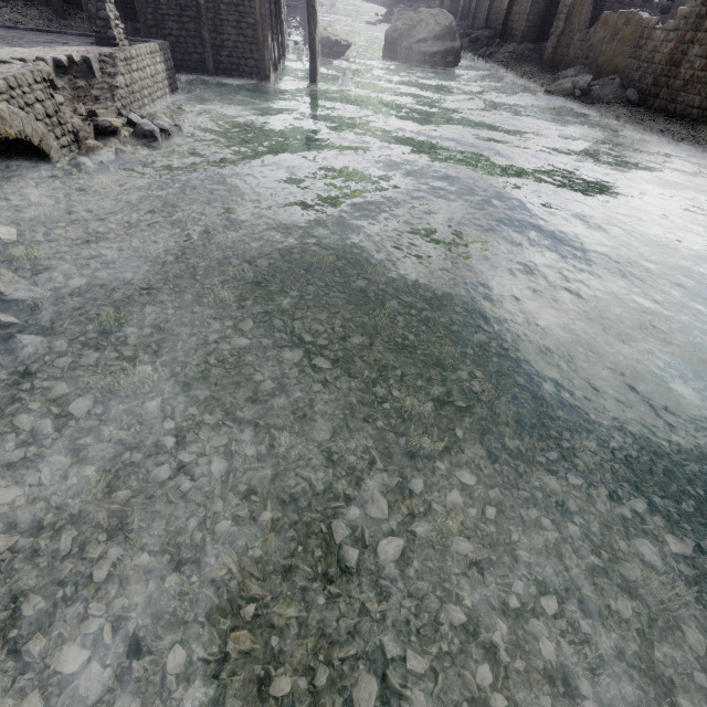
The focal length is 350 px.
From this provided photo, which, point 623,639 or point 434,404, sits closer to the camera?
point 623,639

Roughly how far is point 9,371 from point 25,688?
10.7 feet

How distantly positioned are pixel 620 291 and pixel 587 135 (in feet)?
45.0

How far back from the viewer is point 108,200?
24.3ft

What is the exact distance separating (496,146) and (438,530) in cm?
1609

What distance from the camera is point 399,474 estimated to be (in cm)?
398

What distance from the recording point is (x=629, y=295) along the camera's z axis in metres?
7.36

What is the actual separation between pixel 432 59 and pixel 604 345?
3325cm

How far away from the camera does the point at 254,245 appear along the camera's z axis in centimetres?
706

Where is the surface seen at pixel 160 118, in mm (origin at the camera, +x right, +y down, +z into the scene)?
(-5641, -6869, 10344)

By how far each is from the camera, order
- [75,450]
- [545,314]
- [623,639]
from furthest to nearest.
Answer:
[545,314], [75,450], [623,639]

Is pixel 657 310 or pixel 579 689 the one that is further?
pixel 657 310

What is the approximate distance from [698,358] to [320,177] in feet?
31.5

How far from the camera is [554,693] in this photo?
9.21 ft

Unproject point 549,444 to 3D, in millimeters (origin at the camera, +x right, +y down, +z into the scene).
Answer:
(2481, 1153, 4473)

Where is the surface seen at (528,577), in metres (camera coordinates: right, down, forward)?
(1.67, 2.13, 3.37)

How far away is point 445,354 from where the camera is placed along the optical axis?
5383 millimetres

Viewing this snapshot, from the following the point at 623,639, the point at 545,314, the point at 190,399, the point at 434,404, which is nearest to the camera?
the point at 623,639

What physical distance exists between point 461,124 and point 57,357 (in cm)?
1943

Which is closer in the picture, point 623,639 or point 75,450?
point 623,639

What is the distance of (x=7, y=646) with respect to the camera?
8.48ft

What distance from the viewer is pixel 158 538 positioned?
10.5 ft

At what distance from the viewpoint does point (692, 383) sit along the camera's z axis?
18.4 ft
